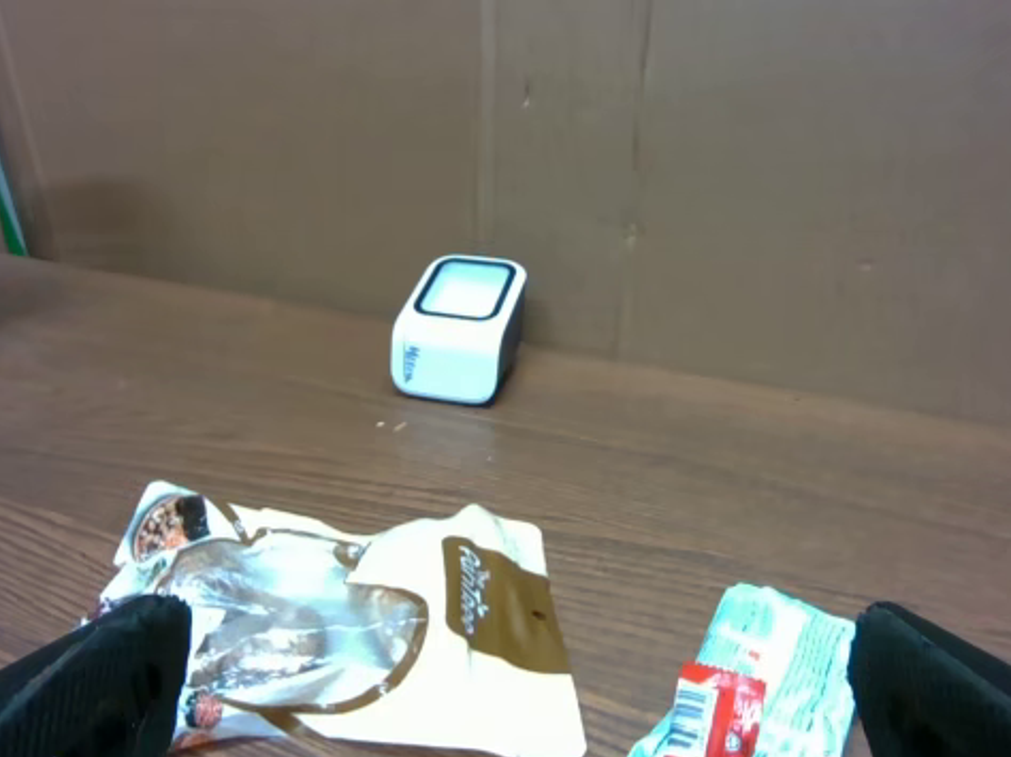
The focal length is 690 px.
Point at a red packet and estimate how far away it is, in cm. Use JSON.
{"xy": [721, 696], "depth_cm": 27.8}
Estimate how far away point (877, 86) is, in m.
0.50
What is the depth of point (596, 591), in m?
0.37
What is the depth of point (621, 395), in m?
0.59
